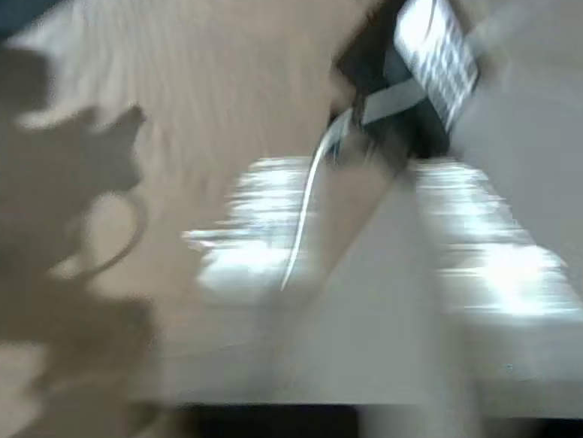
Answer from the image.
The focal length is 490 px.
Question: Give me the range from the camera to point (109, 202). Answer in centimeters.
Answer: Its depth is about 49.5 centimeters.

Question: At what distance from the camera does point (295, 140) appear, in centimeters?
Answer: Point (295, 140) sits about 59.6 centimeters away.

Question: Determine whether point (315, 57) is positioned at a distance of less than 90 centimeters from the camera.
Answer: yes

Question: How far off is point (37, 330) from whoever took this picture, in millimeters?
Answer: The depth is 499 millimeters.

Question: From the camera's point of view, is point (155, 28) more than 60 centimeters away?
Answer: no

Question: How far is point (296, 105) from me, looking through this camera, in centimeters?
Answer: 57.9 centimeters, roughly.

